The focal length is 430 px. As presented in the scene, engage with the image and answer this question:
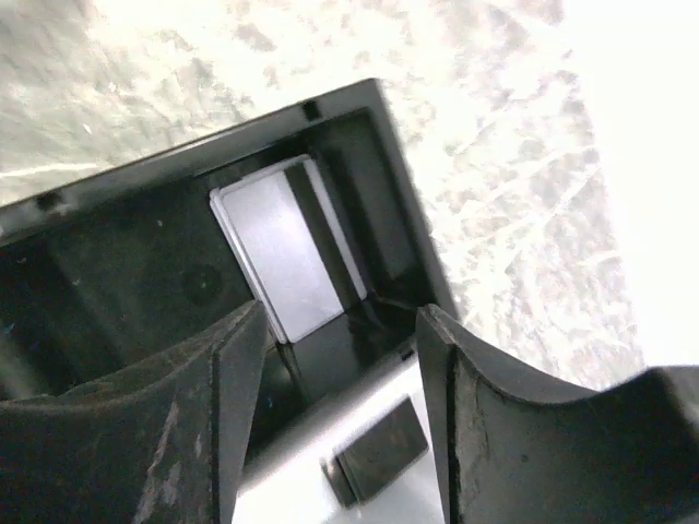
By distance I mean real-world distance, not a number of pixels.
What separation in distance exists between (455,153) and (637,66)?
191 millimetres

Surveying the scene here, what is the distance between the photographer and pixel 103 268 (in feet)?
0.636

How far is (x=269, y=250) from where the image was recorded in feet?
0.728

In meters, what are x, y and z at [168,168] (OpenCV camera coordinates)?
(-0.060, -0.029, 0.136)

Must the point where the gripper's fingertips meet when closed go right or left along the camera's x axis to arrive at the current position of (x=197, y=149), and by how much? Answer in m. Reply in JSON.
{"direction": "left", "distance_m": 0.049}

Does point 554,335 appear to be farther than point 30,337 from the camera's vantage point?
Yes

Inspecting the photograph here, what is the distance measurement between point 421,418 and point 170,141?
8.68 inches

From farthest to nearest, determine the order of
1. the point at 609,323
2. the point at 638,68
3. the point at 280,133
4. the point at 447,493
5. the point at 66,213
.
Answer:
1. the point at 609,323
2. the point at 638,68
3. the point at 280,133
4. the point at 66,213
5. the point at 447,493

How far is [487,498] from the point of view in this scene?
0.073 metres

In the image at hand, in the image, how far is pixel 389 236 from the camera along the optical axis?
0.680 feet

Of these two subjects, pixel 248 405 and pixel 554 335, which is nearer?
pixel 248 405

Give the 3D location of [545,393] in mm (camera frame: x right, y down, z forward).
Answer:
(30, 22, 68)

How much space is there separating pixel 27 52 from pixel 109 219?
0.244ft

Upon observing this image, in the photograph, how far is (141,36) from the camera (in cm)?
19.7

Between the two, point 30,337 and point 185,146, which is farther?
point 30,337

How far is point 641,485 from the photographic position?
3.7 centimetres

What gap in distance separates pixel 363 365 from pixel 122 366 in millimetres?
114

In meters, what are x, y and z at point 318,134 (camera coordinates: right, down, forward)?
(-0.020, -0.061, 0.213)

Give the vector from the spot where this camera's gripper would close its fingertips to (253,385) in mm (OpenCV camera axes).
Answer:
(-29, 22, -17)

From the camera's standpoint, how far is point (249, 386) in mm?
128

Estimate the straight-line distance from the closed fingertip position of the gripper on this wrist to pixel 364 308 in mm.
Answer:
91

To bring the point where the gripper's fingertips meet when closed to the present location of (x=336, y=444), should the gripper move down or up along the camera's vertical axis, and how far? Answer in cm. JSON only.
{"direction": "down", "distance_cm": 6.0}

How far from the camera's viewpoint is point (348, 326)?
0.748ft

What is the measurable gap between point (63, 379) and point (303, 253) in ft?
0.395

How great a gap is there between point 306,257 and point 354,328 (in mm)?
46

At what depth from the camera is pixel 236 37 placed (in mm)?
219

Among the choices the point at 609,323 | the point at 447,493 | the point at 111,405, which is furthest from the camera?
the point at 609,323
